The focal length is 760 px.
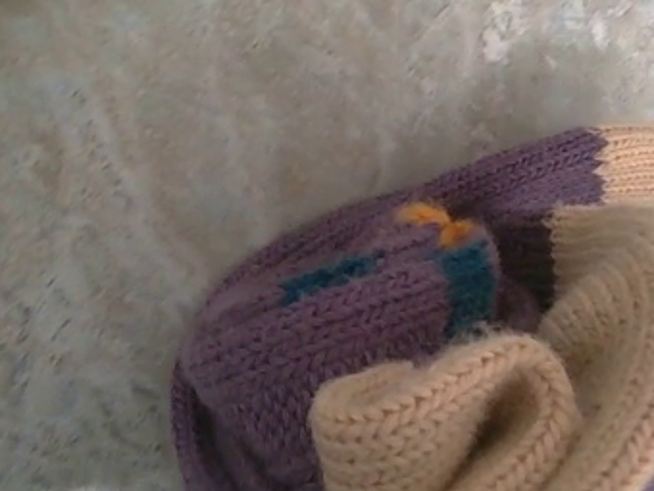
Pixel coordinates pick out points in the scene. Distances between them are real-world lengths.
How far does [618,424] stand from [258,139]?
57 millimetres

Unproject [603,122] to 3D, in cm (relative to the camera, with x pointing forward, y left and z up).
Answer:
(13.4, -5.0, 2.2)

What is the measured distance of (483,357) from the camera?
0.071 metres

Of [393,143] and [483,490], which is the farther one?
[393,143]

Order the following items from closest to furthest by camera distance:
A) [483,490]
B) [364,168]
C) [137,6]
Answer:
[483,490] → [137,6] → [364,168]

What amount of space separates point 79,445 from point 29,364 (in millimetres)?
14

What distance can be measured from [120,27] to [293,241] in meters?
0.036

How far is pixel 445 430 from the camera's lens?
2.73 inches

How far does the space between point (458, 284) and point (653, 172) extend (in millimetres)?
46

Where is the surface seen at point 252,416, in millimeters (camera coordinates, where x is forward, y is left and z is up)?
(84, 8, -19)

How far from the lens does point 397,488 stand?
0.069 metres

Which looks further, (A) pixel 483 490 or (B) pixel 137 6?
(B) pixel 137 6

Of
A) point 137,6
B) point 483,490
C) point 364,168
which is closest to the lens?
point 483,490

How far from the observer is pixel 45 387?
0.313ft

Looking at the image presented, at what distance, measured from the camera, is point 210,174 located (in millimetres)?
99

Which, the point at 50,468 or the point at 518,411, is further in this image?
the point at 50,468

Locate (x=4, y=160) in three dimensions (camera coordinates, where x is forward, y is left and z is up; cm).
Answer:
(8.6, 3.7, 1.0)

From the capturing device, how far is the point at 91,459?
0.101 meters

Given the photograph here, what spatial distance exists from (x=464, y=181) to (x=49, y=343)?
0.202 ft

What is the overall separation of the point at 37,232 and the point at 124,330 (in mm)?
17

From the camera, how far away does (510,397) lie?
7.4 cm

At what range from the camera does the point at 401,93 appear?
0.363 ft

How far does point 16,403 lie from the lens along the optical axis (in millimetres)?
94
